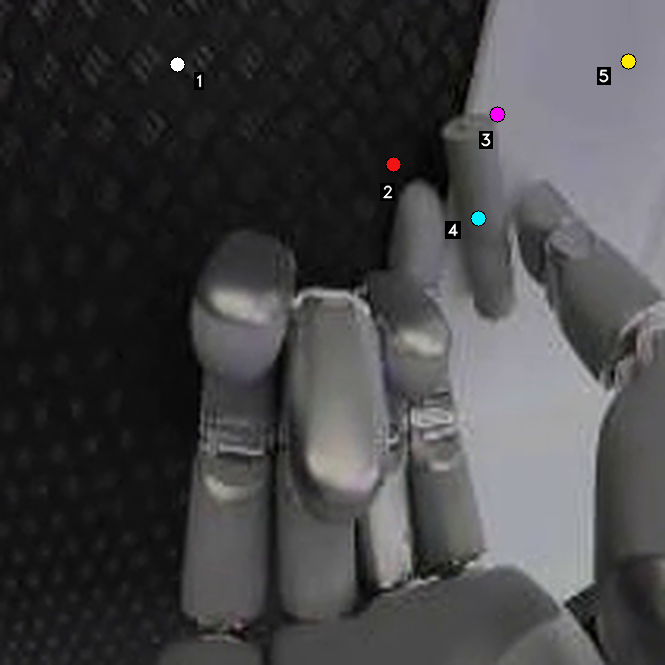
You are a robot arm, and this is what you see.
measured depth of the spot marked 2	115 mm
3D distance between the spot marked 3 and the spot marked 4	26 mm
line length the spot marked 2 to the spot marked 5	90 mm
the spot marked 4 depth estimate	115 mm
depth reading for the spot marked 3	112 mm
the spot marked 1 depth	94 mm
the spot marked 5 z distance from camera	108 mm
